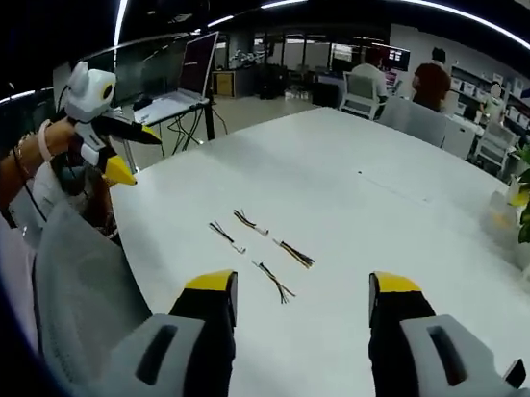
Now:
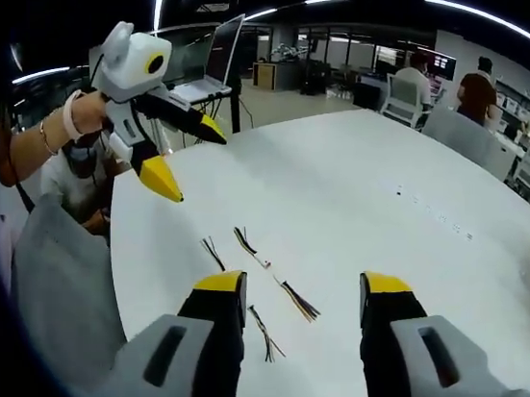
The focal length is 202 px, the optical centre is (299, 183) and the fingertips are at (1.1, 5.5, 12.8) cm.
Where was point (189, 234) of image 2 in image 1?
[196, 221]
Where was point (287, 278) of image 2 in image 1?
[284, 239]
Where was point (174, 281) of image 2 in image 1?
[192, 258]
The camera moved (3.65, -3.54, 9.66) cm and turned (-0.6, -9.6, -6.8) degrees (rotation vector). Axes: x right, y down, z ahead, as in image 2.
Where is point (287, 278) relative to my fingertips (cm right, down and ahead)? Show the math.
Same point in image 1: (284, 239)
Lens distortion: too large to triangulate
Estimated depth ≈ 26.0 cm
Right of the camera ≈ -1.6 cm
Down from the camera ≈ 13.3 cm
From the fingertips = (right, down, depth) − fingertips = (-1.6, 13.3, 26.0) − (1.1, 5.5, 12.8) = (-2.7, 7.8, 13.2) cm
Between the fingers? no
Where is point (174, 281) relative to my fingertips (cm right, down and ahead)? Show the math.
Same point in image 1: (192, 258)
Lens distortion: too large to triangulate
Estimated depth ≈ 22.7 cm
Right of the camera ≈ -18.2 cm
Down from the camera ≈ 14.3 cm
From the fingertips = (right, down, depth) − fingertips = (-18.2, 14.3, 22.7) − (1.1, 5.5, 12.8) = (-19.3, 8.8, 9.9) cm
Between the fingers? no
